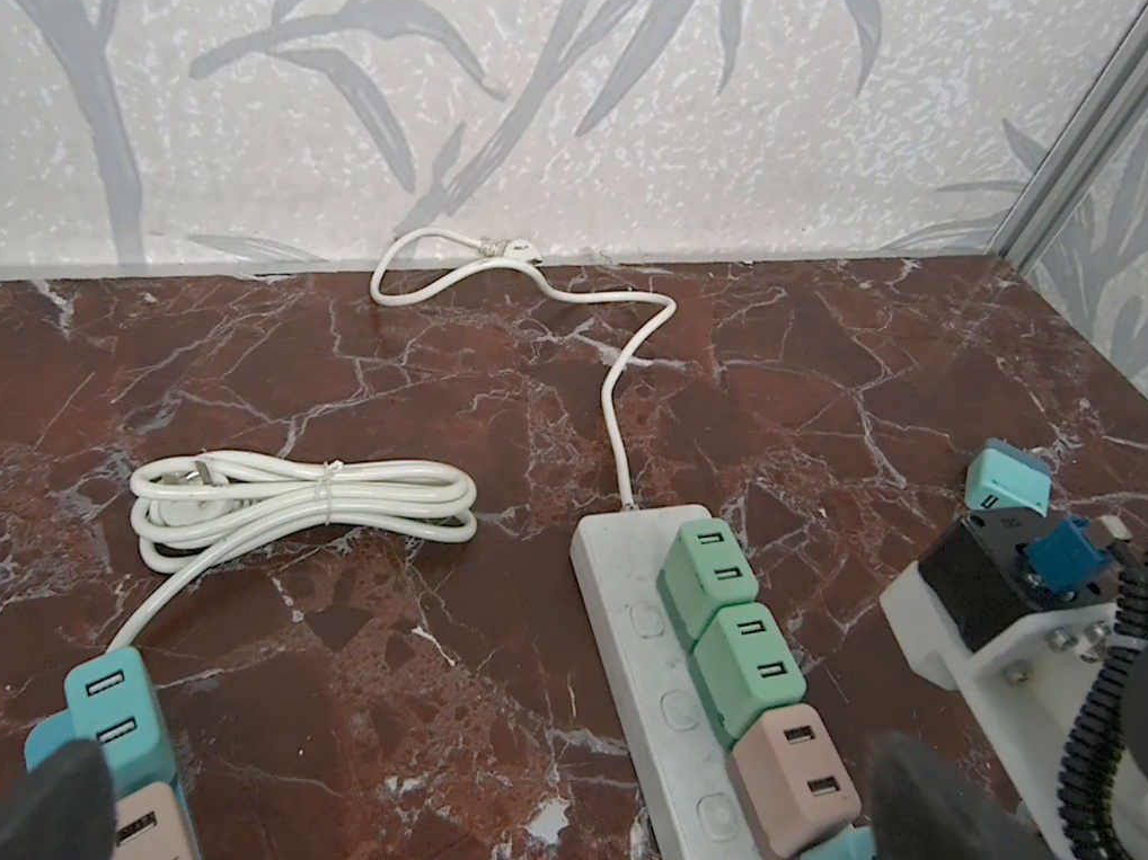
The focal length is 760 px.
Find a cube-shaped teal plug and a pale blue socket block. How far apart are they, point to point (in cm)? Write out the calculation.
Cube-shaped teal plug: pixel (709, 577), depth ≈ 34.4 cm
Pale blue socket block: pixel (1009, 479), depth ≈ 48.7 cm
Difference across the image ≈ 23.4 cm
Depth difference = 48.7 - 34.4 = 14.3 cm
Straight-line distance = sqrt(difference across the image^2 + depth difference^2) = sqrt(23.4^2 + 14.3^2) = 27.4 cm
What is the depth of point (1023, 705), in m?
0.210
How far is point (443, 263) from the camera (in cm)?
60.2
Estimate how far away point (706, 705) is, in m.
0.348
